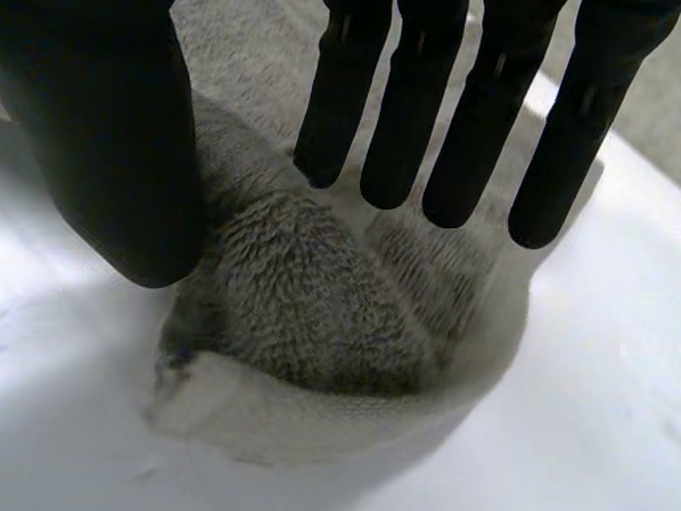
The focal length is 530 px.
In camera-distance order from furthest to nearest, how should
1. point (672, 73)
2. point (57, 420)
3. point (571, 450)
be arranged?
point (672, 73) → point (571, 450) → point (57, 420)

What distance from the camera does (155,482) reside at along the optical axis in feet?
0.355

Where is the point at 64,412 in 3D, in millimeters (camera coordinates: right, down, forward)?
(-57, 33, 109)

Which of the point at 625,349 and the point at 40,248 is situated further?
the point at 625,349

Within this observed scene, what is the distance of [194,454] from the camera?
0.114m

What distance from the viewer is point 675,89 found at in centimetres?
48.7

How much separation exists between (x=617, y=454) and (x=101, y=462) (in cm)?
16.4

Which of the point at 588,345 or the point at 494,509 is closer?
the point at 494,509

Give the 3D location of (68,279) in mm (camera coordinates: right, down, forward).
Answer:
(-66, 6, 127)

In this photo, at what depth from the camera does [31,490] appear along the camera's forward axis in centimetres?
9.8

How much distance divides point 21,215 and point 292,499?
0.096m

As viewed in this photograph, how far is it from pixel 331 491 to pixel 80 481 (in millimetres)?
54

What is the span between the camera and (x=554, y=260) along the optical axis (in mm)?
248

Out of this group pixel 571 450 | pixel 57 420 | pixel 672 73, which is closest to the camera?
pixel 57 420

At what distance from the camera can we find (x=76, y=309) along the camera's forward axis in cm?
12.3

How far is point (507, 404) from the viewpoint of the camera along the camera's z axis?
6.66 inches

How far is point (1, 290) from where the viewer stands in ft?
0.389

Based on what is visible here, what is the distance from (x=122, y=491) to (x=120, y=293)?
1.86 inches

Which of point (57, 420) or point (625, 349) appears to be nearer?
point (57, 420)

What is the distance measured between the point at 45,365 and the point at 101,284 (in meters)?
0.024

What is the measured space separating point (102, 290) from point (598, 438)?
6.51 inches

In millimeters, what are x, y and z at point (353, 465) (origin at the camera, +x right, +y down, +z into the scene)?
(3, 53, 130)

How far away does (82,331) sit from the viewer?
121 millimetres
